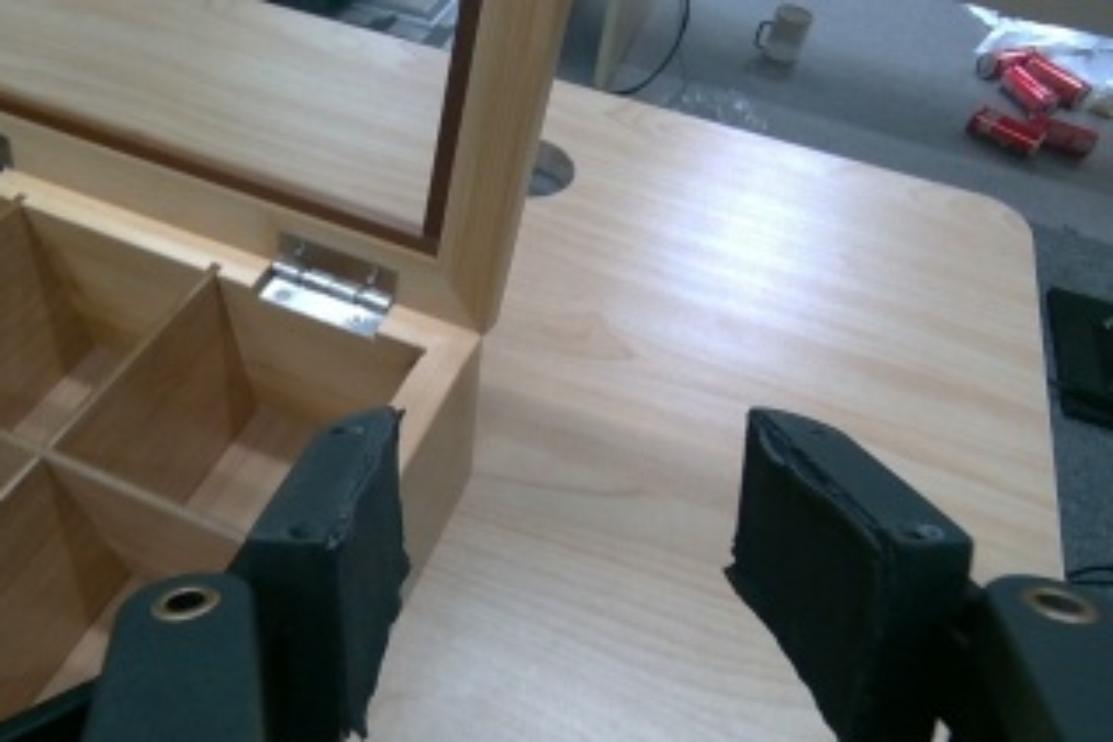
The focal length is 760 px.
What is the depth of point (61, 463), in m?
0.18
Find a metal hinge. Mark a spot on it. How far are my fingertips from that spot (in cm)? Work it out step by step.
Where the fingertips would meet: pixel (569, 463), depth ≈ 11.2 cm
Metal hinge: pixel (316, 281), depth ≈ 21.8 cm
Forward = object depth − fingertip depth = 21.8 − 11.2 = 10.6 cm
Right of the fingertips ≈ -6.4 cm
Down from the fingertips ≈ -4.6 cm
Distance = √(forward² + right² + down²) = √(10.6² + (-6.4)² + (-4.6)²) = 13.2 cm
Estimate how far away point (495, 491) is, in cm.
26.7
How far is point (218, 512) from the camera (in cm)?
24.8
